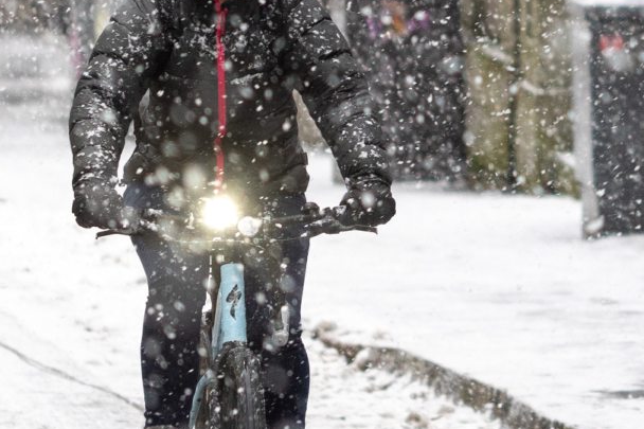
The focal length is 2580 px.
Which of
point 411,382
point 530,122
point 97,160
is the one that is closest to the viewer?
point 97,160

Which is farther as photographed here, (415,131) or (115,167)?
(415,131)

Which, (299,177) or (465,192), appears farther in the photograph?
(465,192)

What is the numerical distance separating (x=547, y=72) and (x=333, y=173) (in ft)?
9.28

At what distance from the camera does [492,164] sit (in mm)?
17747

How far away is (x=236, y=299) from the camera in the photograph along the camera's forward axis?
599 cm

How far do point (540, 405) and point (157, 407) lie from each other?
2790 mm

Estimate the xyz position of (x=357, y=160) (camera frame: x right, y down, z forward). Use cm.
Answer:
(8, -13, 604)

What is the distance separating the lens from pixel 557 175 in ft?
55.3

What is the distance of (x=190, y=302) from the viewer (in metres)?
6.28

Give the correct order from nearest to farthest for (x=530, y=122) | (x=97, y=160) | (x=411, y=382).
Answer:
(x=97, y=160), (x=411, y=382), (x=530, y=122)

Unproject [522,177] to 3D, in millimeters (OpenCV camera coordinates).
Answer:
(1337, -246, 17264)

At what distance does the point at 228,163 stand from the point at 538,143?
10.7 meters

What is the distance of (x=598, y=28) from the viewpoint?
47.4ft

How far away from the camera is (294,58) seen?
6.19 meters

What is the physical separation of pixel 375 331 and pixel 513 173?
263 inches

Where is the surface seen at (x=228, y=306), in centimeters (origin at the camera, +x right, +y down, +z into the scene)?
(-22, 21, 599)

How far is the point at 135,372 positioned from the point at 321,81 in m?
4.50

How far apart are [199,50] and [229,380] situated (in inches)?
32.1

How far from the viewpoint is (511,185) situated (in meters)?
17.5

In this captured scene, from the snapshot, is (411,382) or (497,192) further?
(497,192)

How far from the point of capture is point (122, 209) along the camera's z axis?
5.78 m

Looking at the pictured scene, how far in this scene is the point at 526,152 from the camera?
56.0ft
